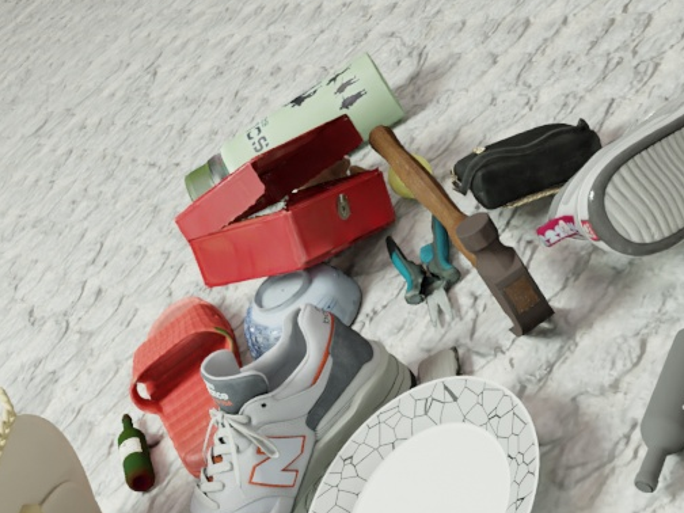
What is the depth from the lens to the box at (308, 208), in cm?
109.3
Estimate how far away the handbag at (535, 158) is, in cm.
100.4
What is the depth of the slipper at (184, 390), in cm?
107.9
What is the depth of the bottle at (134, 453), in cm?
106.7
